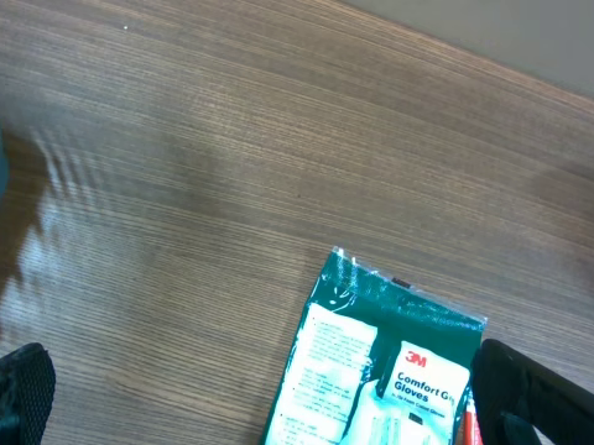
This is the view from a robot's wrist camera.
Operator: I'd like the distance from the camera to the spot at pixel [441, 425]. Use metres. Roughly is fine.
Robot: around 0.29 metres
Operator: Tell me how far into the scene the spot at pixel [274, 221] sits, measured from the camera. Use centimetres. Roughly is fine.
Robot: around 32 centimetres
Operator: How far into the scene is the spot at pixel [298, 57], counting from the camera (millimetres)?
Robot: around 370 millimetres
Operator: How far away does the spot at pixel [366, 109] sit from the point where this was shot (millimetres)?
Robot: around 372 millimetres
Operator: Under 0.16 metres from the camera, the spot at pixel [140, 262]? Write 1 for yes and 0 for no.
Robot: 0
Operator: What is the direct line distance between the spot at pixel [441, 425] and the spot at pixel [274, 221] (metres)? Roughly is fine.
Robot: around 0.19 metres
